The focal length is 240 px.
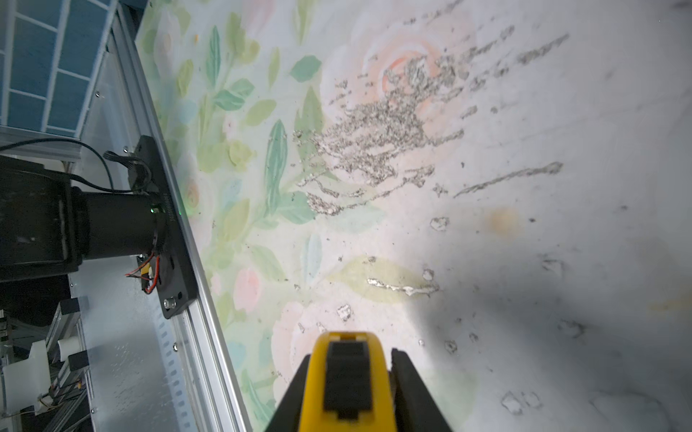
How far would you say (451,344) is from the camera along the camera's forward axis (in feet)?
0.398

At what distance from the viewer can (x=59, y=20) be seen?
32.5 centimetres

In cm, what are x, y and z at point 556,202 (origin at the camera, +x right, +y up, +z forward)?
(8.3, 0.8, 9.8)

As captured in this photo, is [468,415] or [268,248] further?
[268,248]

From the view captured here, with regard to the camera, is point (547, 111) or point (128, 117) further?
point (128, 117)

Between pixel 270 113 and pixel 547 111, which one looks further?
pixel 270 113

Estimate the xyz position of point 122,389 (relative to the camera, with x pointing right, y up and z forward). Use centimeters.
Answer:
(-36.9, -24.9, 39.2)

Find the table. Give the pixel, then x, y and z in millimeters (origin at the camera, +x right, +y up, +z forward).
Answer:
[543,232], at (80, -3, 100)

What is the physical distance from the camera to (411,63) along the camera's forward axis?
127mm

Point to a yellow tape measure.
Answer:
(348, 389)

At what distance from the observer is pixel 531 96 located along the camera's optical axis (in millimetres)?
101

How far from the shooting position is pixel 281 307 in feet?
0.611

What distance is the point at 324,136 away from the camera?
0.159 metres

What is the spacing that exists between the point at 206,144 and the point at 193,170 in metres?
0.033

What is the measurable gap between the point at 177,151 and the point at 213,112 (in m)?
0.078

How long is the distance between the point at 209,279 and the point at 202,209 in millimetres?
66

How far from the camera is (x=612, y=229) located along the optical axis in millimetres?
89

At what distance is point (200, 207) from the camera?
24.6cm

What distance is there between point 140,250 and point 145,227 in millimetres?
26
